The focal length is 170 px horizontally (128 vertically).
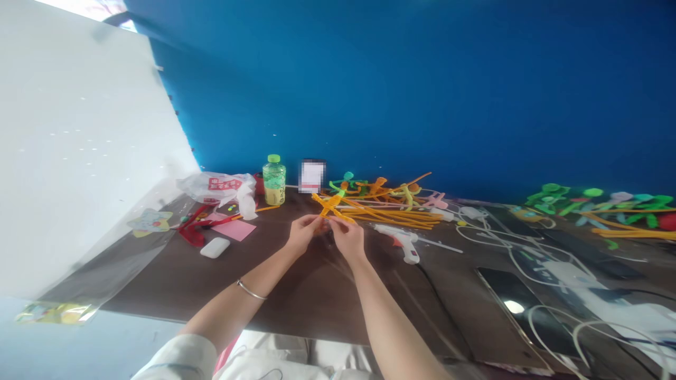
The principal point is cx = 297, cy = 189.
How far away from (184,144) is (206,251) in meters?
0.420

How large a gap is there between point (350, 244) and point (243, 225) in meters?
0.277

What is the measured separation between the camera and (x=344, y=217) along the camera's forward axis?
1.156 ft

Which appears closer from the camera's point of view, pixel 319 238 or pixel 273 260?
pixel 273 260

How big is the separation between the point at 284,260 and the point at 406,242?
30.8 centimetres

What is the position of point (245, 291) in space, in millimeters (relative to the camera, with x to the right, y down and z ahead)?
(-82, 214, 266)

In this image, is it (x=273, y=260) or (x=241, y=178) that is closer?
(x=273, y=260)

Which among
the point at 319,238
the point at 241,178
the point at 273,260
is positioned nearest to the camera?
the point at 273,260

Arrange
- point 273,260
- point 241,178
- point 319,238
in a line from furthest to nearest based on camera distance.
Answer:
point 241,178, point 319,238, point 273,260

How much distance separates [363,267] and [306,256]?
128mm

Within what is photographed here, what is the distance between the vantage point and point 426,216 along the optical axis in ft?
1.703

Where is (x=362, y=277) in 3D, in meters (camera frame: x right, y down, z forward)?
(0.114, 0.205, 0.297)

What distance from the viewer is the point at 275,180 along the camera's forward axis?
45.1 cm

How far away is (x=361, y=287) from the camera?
0.951 ft

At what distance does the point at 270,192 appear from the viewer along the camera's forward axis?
0.489 metres

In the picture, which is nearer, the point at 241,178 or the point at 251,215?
the point at 251,215

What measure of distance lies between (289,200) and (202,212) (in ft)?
0.889

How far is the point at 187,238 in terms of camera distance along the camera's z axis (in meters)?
0.398

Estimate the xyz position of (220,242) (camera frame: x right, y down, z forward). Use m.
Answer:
(-0.174, 0.157, 0.380)

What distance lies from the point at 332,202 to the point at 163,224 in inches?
16.10

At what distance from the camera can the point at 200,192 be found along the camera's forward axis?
1.627ft

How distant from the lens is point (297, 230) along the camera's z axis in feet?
1.183

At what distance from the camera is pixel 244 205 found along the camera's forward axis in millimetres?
439
